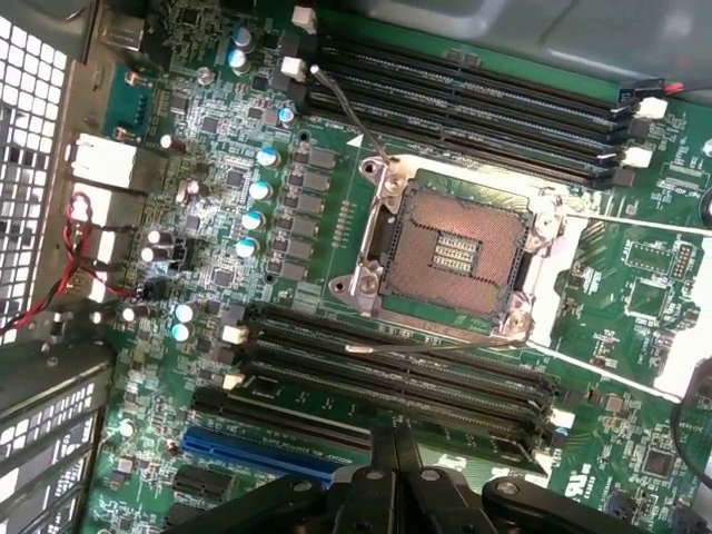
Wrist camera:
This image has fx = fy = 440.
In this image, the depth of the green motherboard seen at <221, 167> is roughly 0.202 m.
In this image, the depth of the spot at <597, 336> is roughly 0.204 m.
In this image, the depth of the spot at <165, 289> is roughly 0.207 m.
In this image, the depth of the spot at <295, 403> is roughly 0.186 m.
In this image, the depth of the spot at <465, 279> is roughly 0.201 m.
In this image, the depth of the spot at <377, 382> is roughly 0.204 m.
